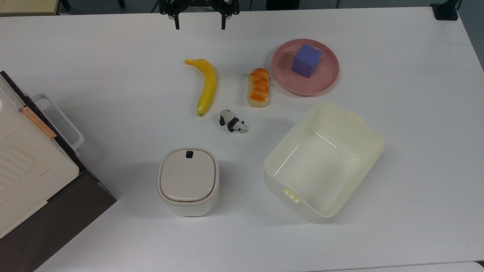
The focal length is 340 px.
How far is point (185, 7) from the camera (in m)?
0.622
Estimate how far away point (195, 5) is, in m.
0.627
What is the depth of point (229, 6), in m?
0.652
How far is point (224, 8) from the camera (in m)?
0.644
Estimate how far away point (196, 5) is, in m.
0.629
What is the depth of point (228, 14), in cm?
65.4
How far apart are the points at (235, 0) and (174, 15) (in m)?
0.120
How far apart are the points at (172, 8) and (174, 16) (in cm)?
1.6
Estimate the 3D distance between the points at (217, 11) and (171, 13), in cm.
8.8
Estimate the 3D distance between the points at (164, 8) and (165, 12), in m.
0.011
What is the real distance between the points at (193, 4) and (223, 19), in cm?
7.1
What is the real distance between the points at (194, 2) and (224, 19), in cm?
7.0
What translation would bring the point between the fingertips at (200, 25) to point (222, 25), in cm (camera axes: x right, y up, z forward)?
4.7, -0.4, -0.9
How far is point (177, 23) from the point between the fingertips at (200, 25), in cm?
4.9
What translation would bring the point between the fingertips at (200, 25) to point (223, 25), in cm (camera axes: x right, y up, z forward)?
4.9, -0.4, -0.8
